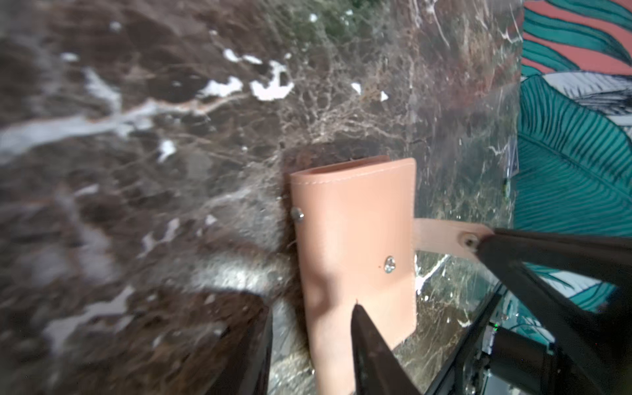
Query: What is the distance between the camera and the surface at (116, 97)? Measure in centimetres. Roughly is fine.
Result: The distance from the camera to the surface at (116, 97) comes out to 6 centimetres.
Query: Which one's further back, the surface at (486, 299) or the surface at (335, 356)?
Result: Comparing the surface at (335, 356) and the surface at (486, 299), the more distant object is the surface at (486, 299).
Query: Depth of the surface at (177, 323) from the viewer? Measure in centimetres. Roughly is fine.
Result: Relative to the camera, the surface at (177, 323) sits at a depth of 8 centimetres.
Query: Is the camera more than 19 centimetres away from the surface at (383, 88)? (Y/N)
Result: N
